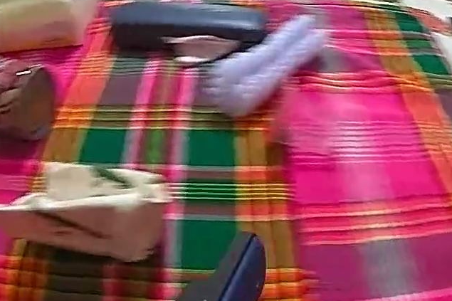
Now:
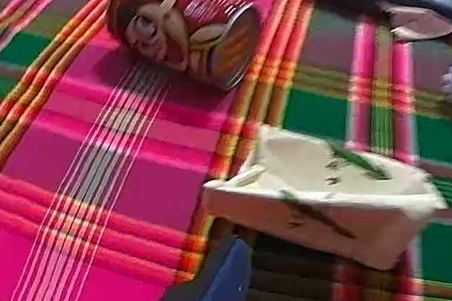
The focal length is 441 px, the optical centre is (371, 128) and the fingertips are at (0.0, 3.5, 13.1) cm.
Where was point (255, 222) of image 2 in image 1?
[40, 237]
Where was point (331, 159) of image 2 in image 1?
[94, 178]
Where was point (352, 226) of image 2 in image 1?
[97, 228]
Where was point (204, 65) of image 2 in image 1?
[12, 124]
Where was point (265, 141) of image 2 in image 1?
[52, 174]
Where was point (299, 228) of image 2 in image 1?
[67, 236]
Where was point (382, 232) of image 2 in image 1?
[114, 229]
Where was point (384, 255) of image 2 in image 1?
[129, 249]
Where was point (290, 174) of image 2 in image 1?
[61, 196]
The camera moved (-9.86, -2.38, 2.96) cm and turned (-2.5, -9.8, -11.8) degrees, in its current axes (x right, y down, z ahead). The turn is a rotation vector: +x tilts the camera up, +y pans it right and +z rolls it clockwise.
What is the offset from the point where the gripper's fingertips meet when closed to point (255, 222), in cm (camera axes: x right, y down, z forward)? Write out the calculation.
Match in image 1: (40, 237)
Lens distortion: too large to triangulate
Depth: about 17.0 cm
Right of the camera: about -4.7 cm
Down from the camera: about 3.8 cm
From the fingertips = (right, down, depth) - fingertips = (-4.7, 3.8, 17.0) - (0.0, 3.5, 13.1) = (-4.7, 0.3, 3.9) cm
Is that point where the fingertips would close? no
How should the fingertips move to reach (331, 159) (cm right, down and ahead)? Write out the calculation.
Match in image 1: (94, 178)
Lens distortion: too large to triangulate
Depth: about 19.7 cm
Right of the camera = (x - centre x) * depth / focal length = (331 - 371) * 19.7 / 441 = -1.8 cm
Down from the camera = (y - centre y) * depth / focal length = (159 - 128) * 19.7 / 441 = 1.4 cm
From the fingertips = (right, down, depth) - fingertips = (-1.8, 1.4, 19.7) - (0.0, 3.5, 13.1) = (-1.8, -2.1, 6.6) cm
Is that point where the fingertips would close? no
